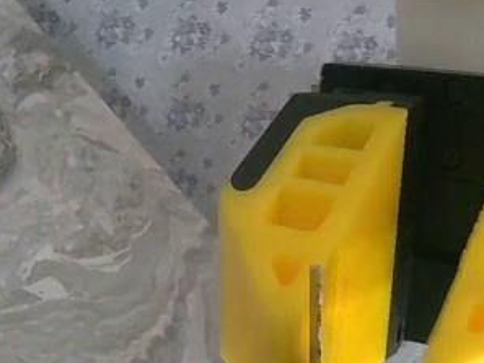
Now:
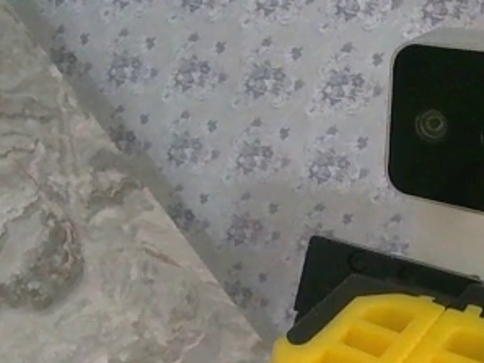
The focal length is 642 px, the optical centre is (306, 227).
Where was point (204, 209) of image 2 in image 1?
[141, 94]
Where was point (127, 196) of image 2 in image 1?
[57, 80]
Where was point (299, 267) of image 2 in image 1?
[244, 151]
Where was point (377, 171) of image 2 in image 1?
[322, 44]
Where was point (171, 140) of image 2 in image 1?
[100, 20]
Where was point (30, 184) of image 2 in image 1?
out of view
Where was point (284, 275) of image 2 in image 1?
[229, 160]
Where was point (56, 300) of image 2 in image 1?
out of view
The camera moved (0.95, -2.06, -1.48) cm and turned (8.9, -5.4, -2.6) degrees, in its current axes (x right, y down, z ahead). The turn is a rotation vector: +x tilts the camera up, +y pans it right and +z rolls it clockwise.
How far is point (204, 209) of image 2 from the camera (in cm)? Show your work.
Same point in image 1: (141, 94)
Lens distortion: small
Corrected for the turn = (141, 94) rotated by (-8.9, 5.4, 2.6) degrees = (211, 191)
Disparity in y = 191 − 209 = -18 px
Pixels from centre = 191 − 227 = -36 px
Depth = (focal length × move down − pixels from centre × move ahead) ÷ disparity = (642 × (-2.06) − (-36) × (-1.48)) ÷ (-18) = (-1322.52 − 53.28) ÷ (-18) = -1375.8 ÷ (-18) = 76.4 cm
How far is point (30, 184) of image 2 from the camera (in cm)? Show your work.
Same point in image 1: out of view, so can't triangulate
Depth by eye ≈ 57.3 cm
